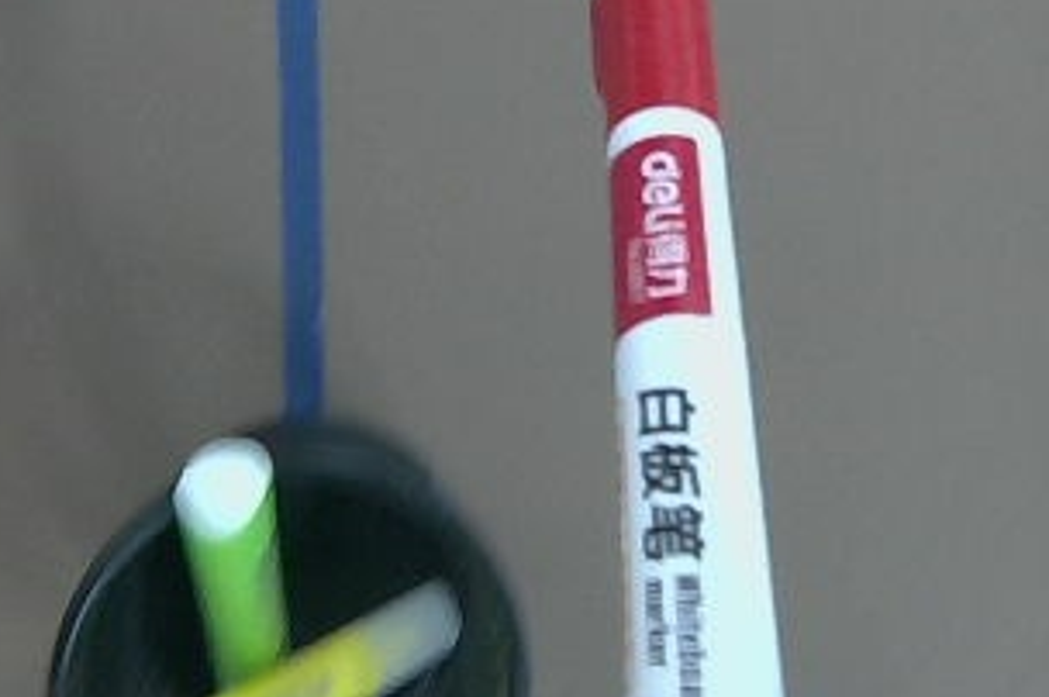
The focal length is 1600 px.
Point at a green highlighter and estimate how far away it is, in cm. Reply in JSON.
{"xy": [229, 512], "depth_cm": 29.6}
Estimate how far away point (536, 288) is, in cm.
40.6
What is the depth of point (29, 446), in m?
0.383
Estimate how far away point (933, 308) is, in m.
0.423
